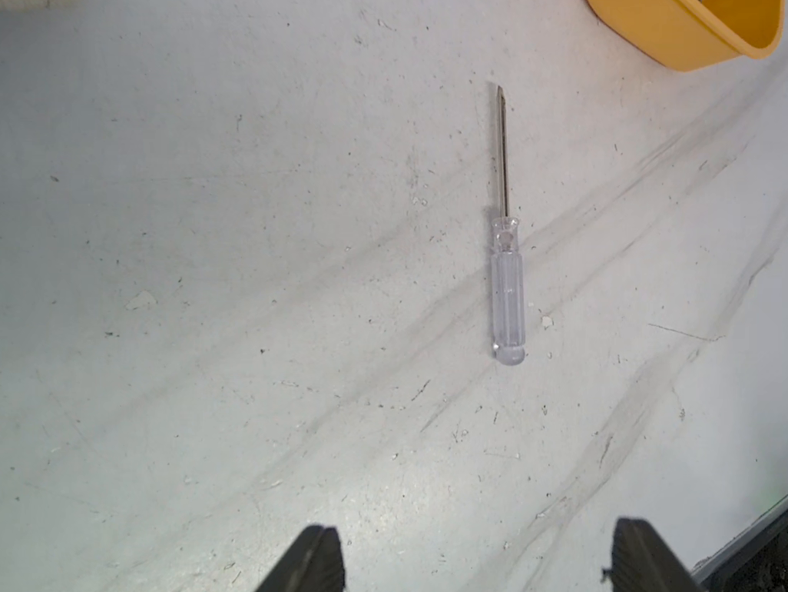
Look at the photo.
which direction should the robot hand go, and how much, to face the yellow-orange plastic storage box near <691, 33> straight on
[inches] 5.9 in to the right; 2.1 in up
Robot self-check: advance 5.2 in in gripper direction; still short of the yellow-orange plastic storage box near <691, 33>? yes
